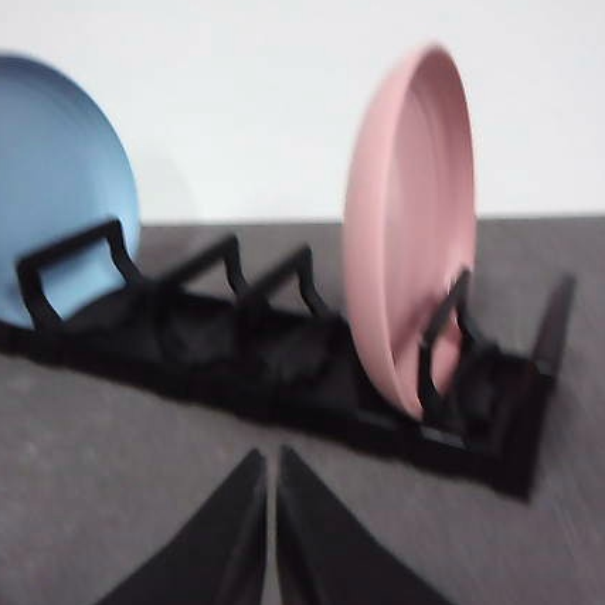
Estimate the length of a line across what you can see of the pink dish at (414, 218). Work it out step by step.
True size ≈ 17.4 cm
Edge pixels: (410, 54), (410, 414)
Size in the image = 414 − 54 = 360 px
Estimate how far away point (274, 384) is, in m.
0.381
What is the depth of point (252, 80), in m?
0.679
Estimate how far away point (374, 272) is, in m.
0.276
